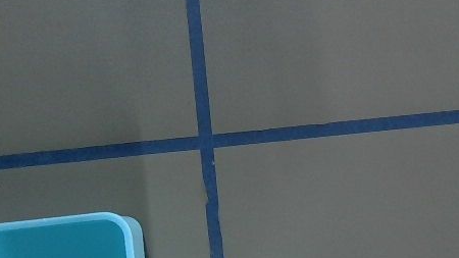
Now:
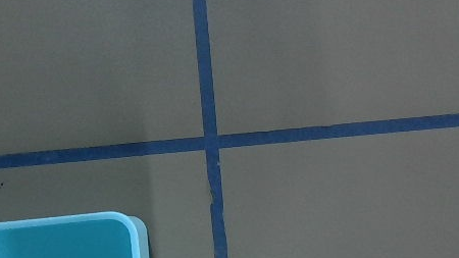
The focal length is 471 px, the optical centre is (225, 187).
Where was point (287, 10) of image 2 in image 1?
[280, 8]
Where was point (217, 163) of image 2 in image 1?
[212, 163]
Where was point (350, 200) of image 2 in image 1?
[346, 198]
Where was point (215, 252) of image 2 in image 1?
[211, 252]
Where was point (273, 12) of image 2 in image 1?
[267, 10]
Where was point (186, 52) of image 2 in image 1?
[179, 51]
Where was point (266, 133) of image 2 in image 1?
[261, 131]
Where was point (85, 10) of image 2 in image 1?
[78, 10]
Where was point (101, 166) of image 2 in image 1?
[95, 167]
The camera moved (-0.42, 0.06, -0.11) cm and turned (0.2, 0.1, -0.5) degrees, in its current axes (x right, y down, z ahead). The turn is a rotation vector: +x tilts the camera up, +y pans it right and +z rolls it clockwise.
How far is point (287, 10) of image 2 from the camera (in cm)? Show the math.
In image 1: (280, 8)
Lens distortion: small
Without the rotation = (280, 8) rotated by (-0.2, -0.1, 0.5) degrees = (281, 10)
Disparity in x = 281 - 287 = -6 px, too small to triangulate
Depth: about 35.8 cm
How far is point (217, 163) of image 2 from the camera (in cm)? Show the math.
In image 1: (212, 163)
Lens distortion: small
Without the rotation = (212, 163) rotated by (-0.2, -0.1, 0.5) degrees = (211, 165)
Disparity in x = 211 - 217 = -6 px, too small to triangulate
Depth: about 35.8 cm
